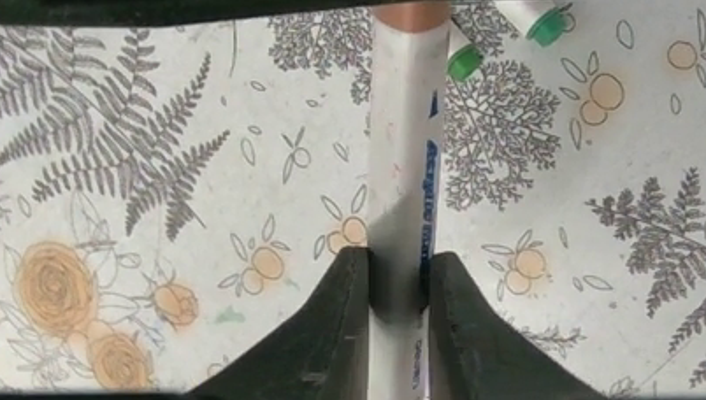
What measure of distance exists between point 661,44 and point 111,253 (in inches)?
8.47

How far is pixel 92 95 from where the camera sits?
0.30m

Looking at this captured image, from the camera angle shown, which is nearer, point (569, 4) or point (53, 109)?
point (569, 4)

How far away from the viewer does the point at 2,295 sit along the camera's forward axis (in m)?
0.33

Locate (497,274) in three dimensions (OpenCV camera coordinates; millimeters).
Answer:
(48, 25, 249)

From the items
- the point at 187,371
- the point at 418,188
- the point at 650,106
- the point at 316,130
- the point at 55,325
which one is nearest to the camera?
the point at 418,188

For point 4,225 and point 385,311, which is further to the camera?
point 4,225

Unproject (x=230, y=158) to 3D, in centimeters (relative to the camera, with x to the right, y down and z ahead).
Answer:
(-4.4, -1.5, 27.8)

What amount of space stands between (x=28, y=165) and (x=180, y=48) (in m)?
0.09

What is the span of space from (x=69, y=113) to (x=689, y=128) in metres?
0.23

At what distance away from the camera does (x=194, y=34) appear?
0.904 feet

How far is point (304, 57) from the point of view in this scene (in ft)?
0.86

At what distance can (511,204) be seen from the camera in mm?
244

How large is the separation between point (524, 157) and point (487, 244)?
0.104 feet

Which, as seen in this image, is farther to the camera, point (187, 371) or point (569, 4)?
point (187, 371)

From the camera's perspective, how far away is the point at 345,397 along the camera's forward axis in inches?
3.31

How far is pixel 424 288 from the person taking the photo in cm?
14.2

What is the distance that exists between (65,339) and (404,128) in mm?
240

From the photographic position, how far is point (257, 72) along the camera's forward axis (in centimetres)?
26.8

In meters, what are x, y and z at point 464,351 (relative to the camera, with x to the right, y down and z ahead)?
(0.014, 0.018, 0.092)

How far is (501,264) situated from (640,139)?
6.0 centimetres

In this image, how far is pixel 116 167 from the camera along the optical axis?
297mm

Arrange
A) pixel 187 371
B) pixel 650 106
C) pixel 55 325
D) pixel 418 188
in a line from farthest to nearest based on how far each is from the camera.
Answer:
pixel 55 325 > pixel 187 371 > pixel 650 106 > pixel 418 188
